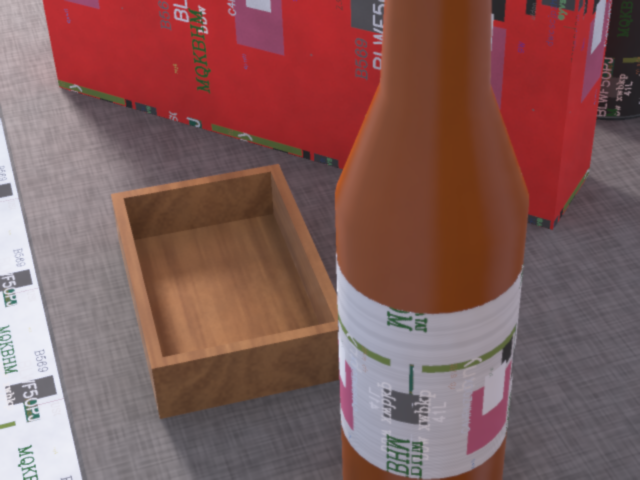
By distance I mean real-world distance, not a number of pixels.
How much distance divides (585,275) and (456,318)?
205mm

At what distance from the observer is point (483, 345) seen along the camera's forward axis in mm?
370

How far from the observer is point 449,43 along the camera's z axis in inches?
12.48

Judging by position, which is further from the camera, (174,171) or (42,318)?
(42,318)

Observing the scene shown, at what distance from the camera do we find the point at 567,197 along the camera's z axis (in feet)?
1.91

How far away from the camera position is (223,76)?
2.051ft

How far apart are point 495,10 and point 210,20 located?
0.16 meters

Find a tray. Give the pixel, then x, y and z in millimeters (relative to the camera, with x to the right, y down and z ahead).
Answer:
(226, 290), at (-43, 23, 541)

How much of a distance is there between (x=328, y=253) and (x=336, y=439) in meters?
0.12

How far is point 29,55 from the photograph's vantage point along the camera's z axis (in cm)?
72.9

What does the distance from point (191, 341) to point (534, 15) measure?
0.676 ft

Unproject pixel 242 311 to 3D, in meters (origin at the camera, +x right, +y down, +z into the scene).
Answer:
(-0.035, 0.032, 0.530)

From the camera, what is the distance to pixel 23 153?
642mm

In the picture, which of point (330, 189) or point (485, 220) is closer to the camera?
point (485, 220)

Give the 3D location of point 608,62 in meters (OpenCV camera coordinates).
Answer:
(0.153, -0.094, 0.625)

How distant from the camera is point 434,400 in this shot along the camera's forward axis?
0.38 meters

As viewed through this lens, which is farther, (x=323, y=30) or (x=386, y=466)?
(x=323, y=30)

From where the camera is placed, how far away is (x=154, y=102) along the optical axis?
0.66 metres
